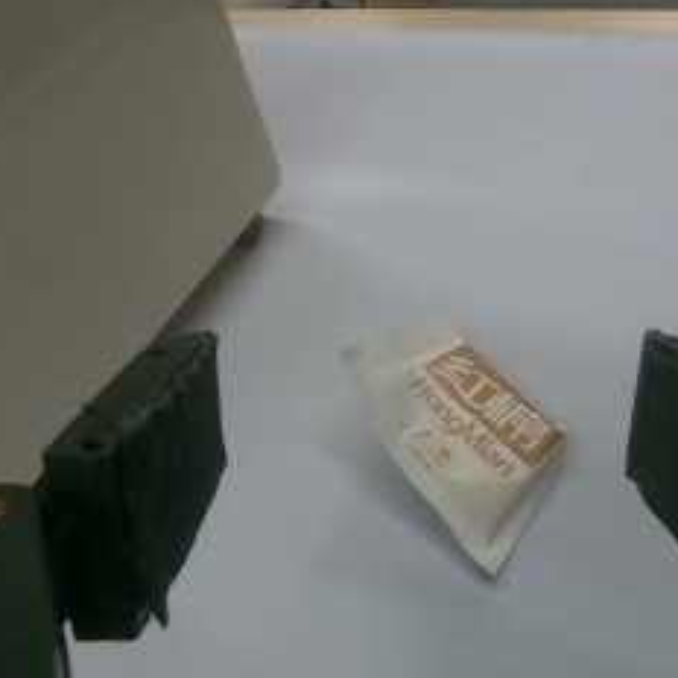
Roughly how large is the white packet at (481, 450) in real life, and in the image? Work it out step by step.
Real size ~ 6.3 cm
Endpoints: (390, 336), (533, 514)
Size in pixels = sqrt((533 - 390)**2 + (514 - 336)**2) = 228 px
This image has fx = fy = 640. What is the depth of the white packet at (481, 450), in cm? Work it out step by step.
Distance = focal length * real size / size in pixels = 640 * 6.3 / 228 = 17.7 cm
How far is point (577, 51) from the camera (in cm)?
31.8
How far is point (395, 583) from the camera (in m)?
0.163
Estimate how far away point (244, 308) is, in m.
0.239
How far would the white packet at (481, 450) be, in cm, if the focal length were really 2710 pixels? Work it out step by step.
Distance = focal length * real size / size in pixels = 2710 * 6.3 / 228 = 74.9 cm
